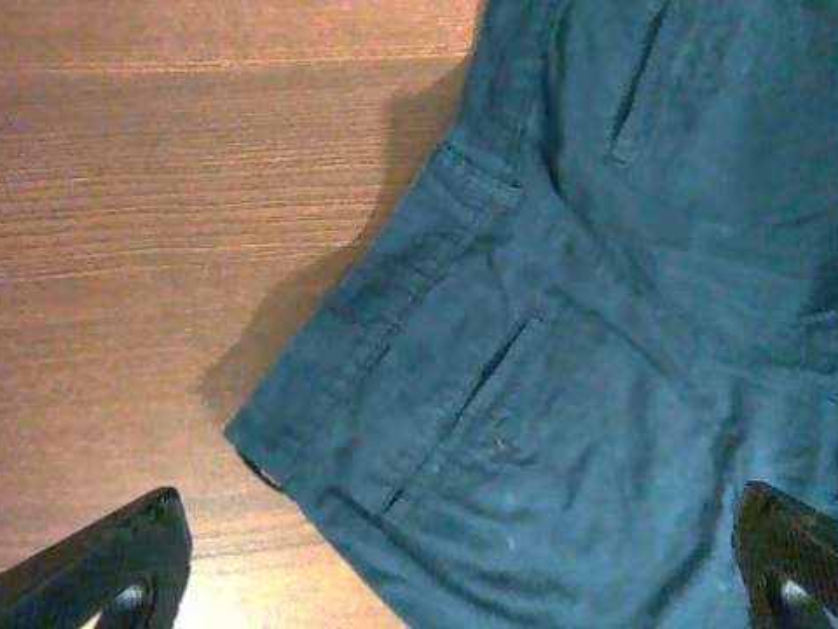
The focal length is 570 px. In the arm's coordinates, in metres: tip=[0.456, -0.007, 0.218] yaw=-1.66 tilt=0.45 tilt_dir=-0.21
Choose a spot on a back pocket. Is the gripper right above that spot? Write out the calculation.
Back pocket: at (639, 315)
Going straight down, the gripper lands at: (441, 373)
Error right in the picture ~ 0.115 m
Error up in the picture ~ 0.033 m
Picture right, in the arm's axes = (cos(yaw), sin(yaw)) = (cos(-1.66), sin(-1.66)) = (-0.089, -0.996)
Picture up, in the arm's axes = (-sin(yaw), cos(yaw)) = (0.996, -0.089)
Move = error right * picture right + error up * picture up = 0.115 * (-0.089, -0.996) + 0.033 * (0.996, -0.089) = (0.023, -0.117) m
New position = tip + move = (0.456, -0.007) + (0.023, -0.117) = (0.479, -0.124) m
Length of the move = sqrt(0.023**2 + (-0.117)**2) = 0.119 m
Lined up (within 0.02 m)? 0.119 >= 0.02, so no
